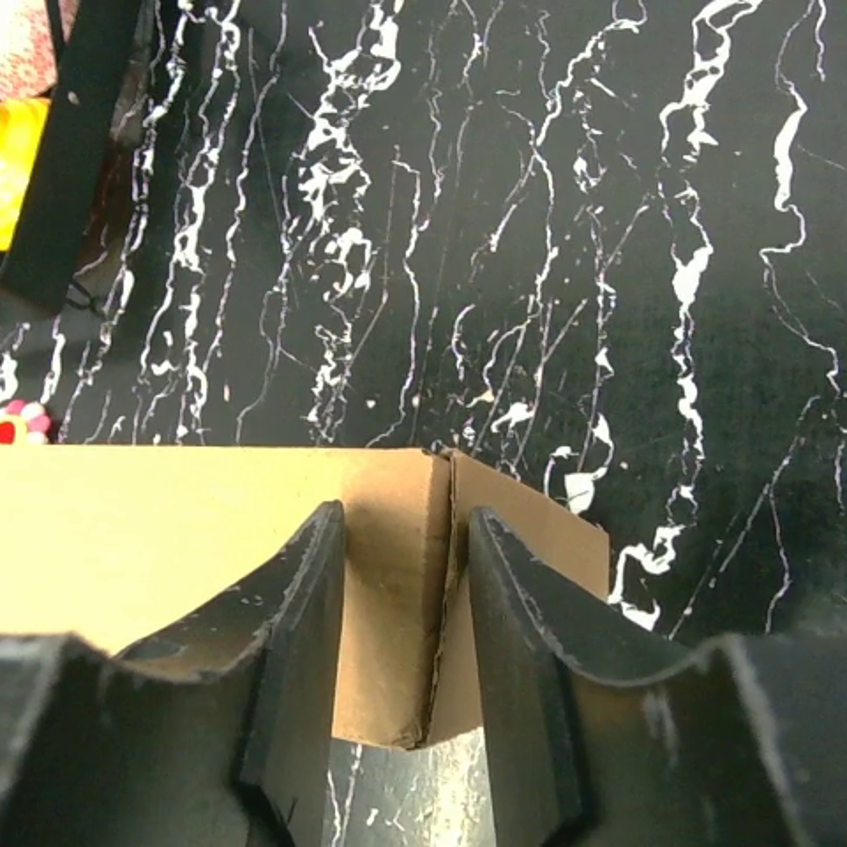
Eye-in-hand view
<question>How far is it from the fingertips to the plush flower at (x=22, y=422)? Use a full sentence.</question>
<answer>Measured from the fingertips, the plush flower at (x=22, y=422) is 424 mm away.</answer>
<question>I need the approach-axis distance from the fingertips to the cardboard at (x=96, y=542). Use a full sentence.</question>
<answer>The along-axis distance from the fingertips to the cardboard at (x=96, y=542) works out to 15 mm.</answer>
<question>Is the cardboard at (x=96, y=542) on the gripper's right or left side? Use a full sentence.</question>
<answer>To center on the cardboard at (x=96, y=542), the arm must translate left.</answer>
